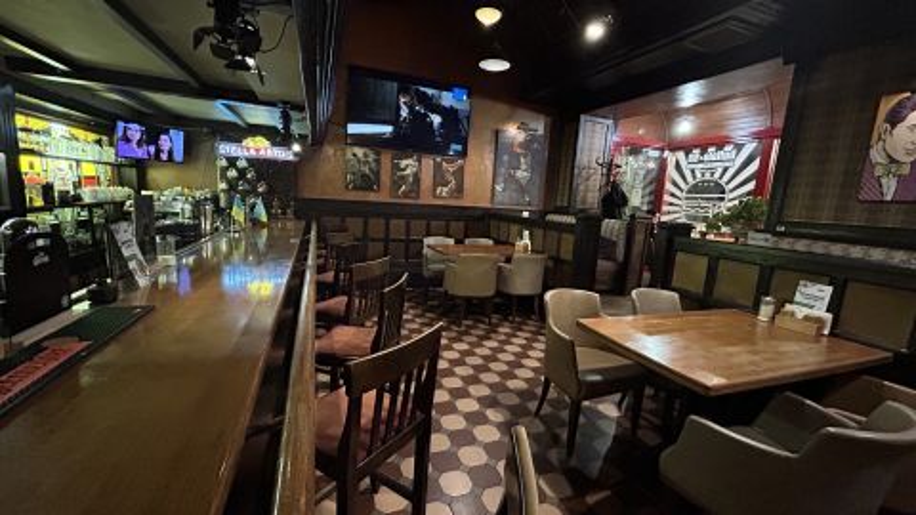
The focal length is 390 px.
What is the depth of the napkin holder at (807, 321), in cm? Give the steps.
Edges: (775, 315), (830, 328)
Actual size: about 34.7 cm
Size in the image = sqrt((830 - 775)^2 + (328 - 315)^2) = 57 px
Distance = focal length * actual size / size in the image = 390 * 34.7 / 57 = 237.4 cm
